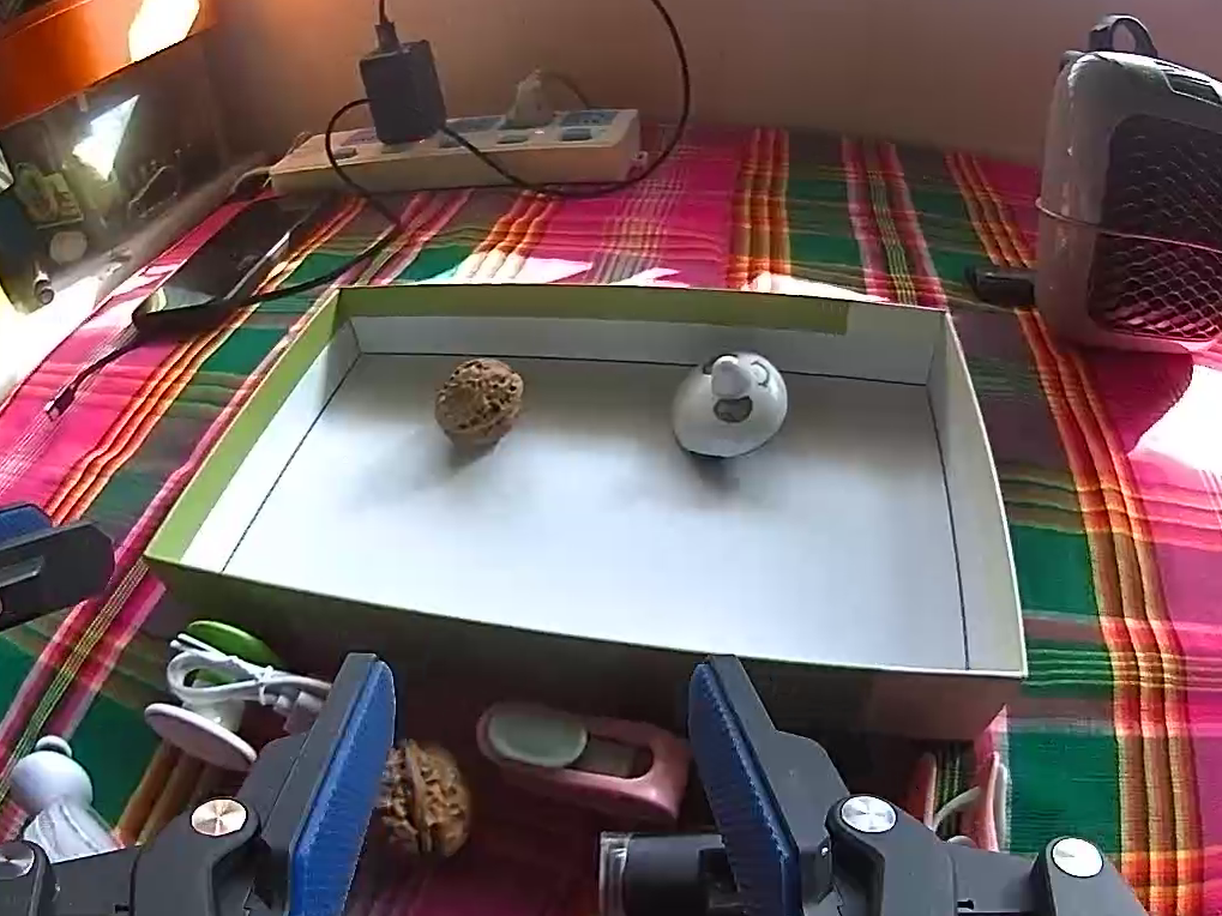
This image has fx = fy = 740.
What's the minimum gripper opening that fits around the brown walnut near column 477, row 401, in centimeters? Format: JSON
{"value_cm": 3.2}

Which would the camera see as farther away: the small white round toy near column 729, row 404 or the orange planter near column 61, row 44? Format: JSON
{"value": "orange planter"}

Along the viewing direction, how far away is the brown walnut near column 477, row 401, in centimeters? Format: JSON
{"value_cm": 24.7}

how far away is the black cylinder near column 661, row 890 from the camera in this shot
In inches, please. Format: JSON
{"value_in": 5.3}

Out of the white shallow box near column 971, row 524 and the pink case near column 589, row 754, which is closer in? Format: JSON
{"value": "pink case"}

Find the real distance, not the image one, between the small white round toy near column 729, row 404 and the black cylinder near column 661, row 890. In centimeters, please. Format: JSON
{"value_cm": 15.3}

